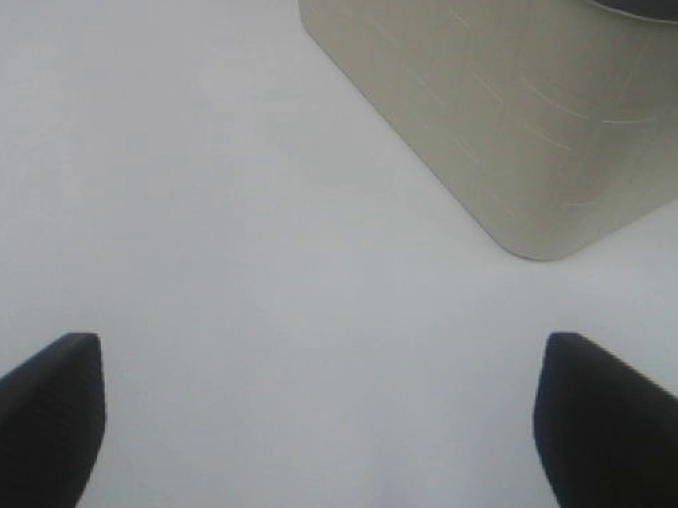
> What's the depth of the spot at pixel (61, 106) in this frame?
About 19.4 inches.
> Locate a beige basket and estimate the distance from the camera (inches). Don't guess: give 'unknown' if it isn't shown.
(482, 83), 14.1 inches
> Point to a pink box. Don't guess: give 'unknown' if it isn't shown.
unknown
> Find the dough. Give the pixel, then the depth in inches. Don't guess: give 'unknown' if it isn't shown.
unknown
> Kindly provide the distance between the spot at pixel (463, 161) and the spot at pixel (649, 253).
About 5.1 inches.
